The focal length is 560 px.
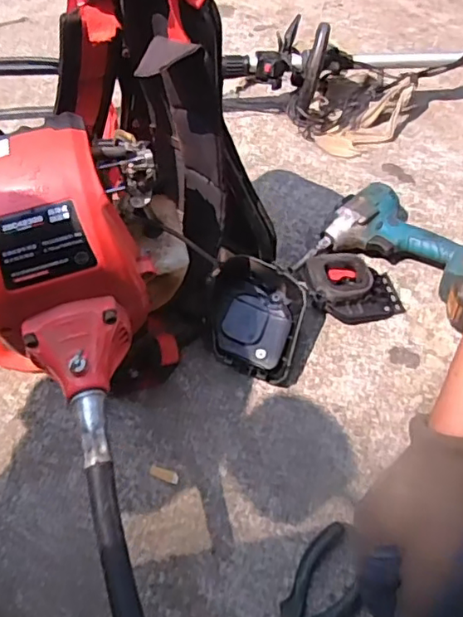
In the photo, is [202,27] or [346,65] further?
[346,65]

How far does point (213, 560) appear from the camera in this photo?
1.960ft

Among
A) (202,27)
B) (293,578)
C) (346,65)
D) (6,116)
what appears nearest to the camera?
(202,27)

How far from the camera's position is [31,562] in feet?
1.971

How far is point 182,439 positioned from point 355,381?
0.668 feet

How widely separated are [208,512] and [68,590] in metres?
0.142

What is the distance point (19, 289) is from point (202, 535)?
300mm

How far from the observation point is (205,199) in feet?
2.004

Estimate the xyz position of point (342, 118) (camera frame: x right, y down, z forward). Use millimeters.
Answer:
(190, -327, 908)

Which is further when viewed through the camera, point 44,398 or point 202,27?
point 44,398

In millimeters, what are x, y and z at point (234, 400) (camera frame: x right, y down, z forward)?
(3, 92, 671)

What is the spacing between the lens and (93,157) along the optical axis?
48.6 cm

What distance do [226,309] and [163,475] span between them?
195mm

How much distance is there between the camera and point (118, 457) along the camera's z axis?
646 mm

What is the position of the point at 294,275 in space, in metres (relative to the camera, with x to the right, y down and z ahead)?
(0.080, -0.050, 0.731)

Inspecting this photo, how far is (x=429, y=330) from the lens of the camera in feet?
2.344

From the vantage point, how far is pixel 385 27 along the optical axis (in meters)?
1.089

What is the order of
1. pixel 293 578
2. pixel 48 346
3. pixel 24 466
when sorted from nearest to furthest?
pixel 48 346
pixel 293 578
pixel 24 466

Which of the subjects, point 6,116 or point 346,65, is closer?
point 346,65

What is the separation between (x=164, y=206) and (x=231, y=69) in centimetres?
39.5

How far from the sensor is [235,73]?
88.3cm

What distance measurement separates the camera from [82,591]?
0.591 meters

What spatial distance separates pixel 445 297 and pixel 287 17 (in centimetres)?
75.2
